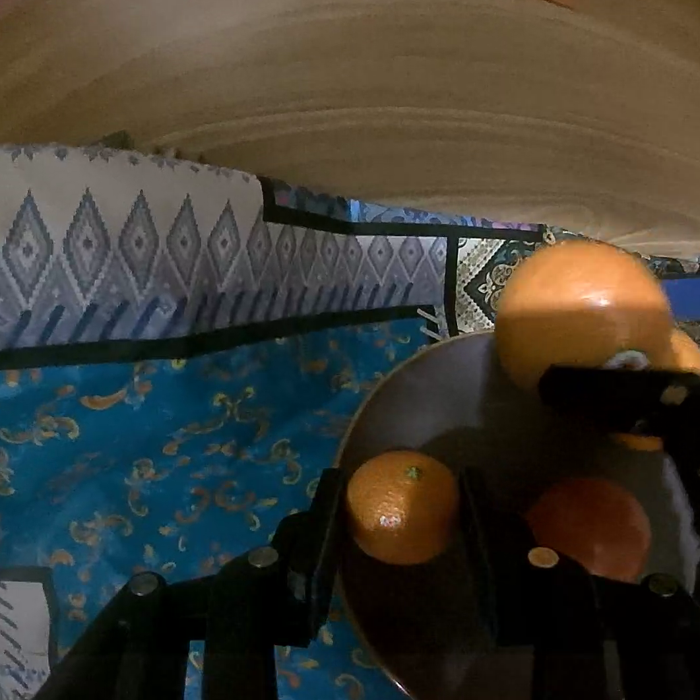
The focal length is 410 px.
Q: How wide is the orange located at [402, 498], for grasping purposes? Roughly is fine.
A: Approximately 3 cm.
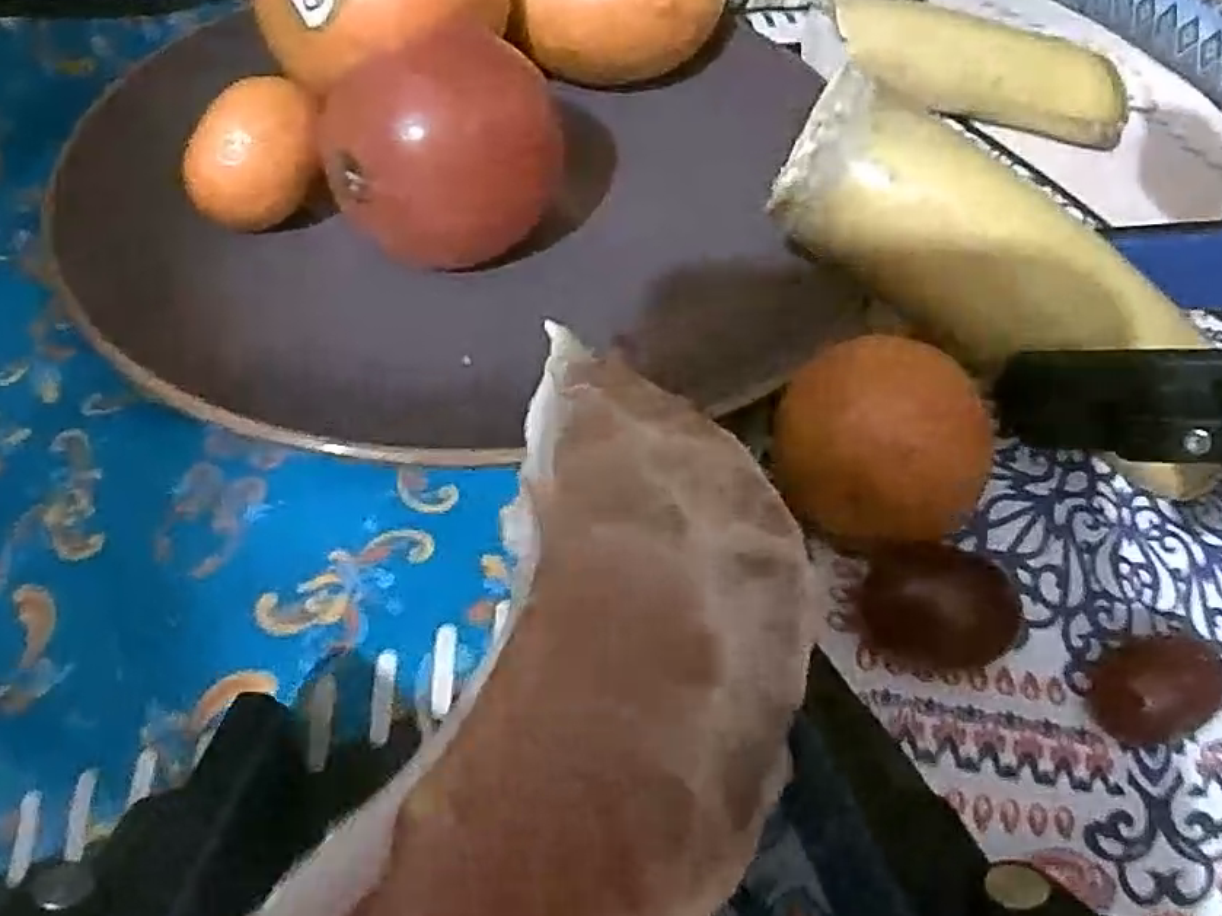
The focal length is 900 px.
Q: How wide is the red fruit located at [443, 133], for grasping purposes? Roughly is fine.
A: Approximately 5 cm.
